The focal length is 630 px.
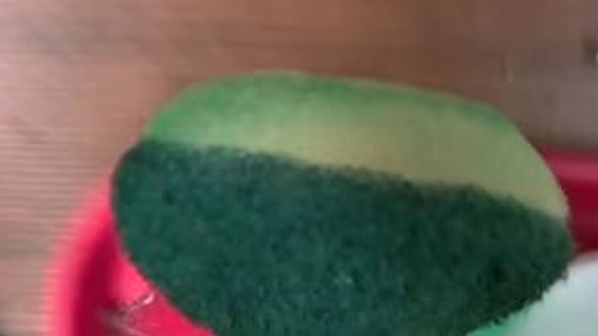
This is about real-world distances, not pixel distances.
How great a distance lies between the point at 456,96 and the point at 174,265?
0.114 metres

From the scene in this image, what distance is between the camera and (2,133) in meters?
0.158

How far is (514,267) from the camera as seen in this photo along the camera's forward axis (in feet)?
0.238

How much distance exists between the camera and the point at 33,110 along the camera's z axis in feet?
0.517

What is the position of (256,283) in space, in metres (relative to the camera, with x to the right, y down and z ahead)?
(-0.005, 0.013, 0.072)

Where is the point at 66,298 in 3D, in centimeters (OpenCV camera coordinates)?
(-5.6, 3.2, 15.1)

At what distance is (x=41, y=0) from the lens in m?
0.153

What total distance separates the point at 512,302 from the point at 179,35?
112mm

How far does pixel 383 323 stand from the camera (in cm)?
7.3

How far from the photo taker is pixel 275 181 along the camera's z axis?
72 mm

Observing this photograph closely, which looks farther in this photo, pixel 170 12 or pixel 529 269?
pixel 170 12

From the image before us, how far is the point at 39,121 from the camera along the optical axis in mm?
158

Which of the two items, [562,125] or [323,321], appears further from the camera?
[562,125]

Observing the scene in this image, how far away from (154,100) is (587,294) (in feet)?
0.437

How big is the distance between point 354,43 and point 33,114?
0.083m

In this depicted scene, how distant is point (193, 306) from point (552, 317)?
0.137m

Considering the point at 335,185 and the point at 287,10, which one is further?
the point at 287,10

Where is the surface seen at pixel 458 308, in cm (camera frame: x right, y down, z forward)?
(1.9, 1.7, 7.3)

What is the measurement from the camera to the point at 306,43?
0.162m

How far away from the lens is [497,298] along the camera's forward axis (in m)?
0.074

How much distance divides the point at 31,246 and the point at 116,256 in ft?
0.078
